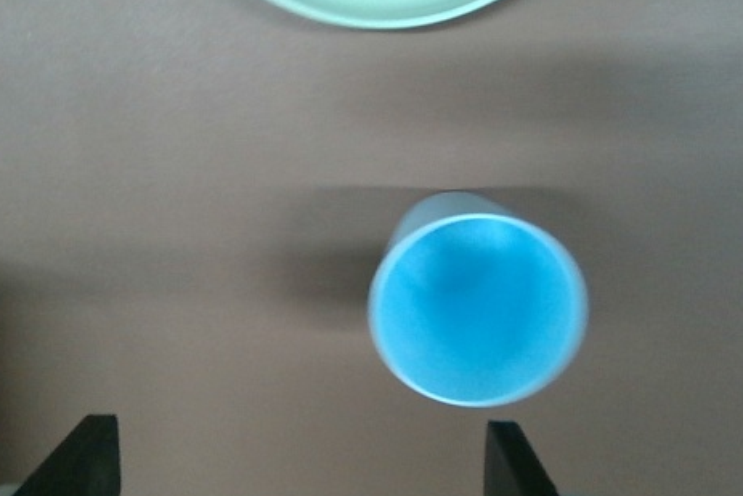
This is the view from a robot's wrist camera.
Question: Can you tell whether the paler blue cup is broader than 0.034 m?
[1] No
[2] Yes
Answer: [2]

Question: Tell me the distance between the camera and the paler blue cup.
[1] 0.31 m
[2] 0.21 m
Answer: [1]

